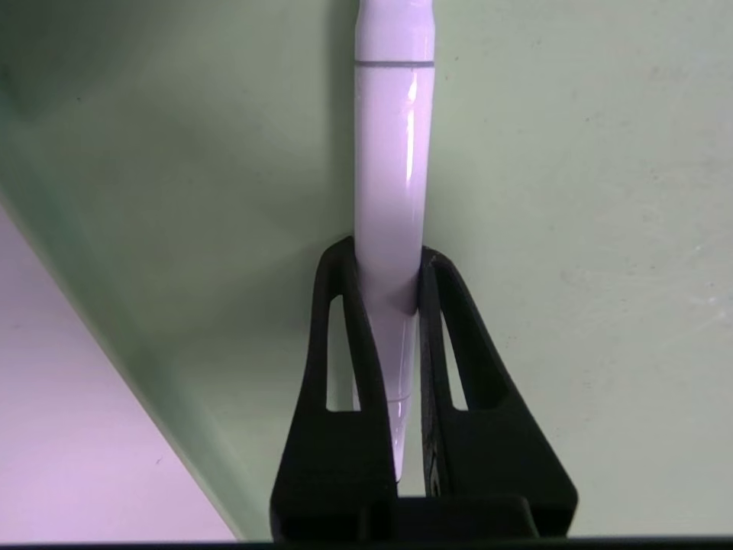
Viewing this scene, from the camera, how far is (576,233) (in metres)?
0.13

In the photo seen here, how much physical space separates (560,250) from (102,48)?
0.12m

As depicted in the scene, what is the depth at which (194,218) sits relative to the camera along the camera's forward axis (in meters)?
0.12

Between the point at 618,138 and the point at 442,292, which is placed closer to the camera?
the point at 618,138

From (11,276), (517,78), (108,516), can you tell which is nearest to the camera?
(517,78)

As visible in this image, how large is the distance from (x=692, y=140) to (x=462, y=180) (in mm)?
54

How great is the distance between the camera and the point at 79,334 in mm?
141

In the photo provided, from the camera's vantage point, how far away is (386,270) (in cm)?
14.4

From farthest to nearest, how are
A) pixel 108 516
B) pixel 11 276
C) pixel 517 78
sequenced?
pixel 108 516, pixel 11 276, pixel 517 78

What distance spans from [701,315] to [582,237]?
0.04m

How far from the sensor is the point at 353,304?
13.2cm

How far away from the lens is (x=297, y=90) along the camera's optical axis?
0.11 meters

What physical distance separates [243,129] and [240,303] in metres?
0.05

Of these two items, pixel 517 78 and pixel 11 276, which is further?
pixel 11 276

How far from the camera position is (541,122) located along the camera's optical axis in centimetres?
11.5

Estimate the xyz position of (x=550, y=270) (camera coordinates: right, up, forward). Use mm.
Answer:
(48, 1, 131)

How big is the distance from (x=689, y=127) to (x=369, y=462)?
10.4 cm

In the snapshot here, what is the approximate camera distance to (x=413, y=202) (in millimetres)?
136

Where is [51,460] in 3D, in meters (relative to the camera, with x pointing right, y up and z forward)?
(-0.107, -0.063, 0.161)

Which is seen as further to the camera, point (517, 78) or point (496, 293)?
point (496, 293)

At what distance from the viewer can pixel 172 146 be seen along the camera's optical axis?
117 mm

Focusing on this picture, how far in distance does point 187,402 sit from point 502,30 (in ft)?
0.43

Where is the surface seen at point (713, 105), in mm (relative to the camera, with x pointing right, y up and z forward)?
(79, 38, 114)
